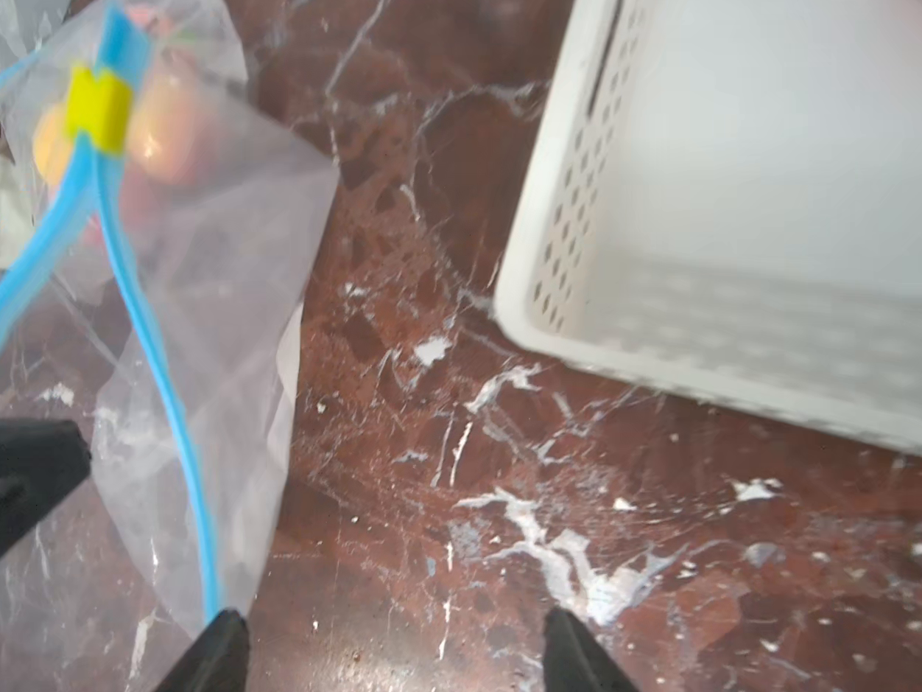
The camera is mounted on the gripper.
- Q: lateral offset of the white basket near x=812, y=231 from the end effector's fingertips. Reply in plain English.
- Should be 180 millimeters right.
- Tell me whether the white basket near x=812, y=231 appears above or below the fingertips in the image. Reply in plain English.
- In the image, the white basket near x=812, y=231 is above the fingertips.
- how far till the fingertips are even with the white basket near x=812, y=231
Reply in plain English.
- 150 millimeters along the approach axis.
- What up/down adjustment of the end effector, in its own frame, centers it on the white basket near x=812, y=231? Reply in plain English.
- 34 millimeters up.
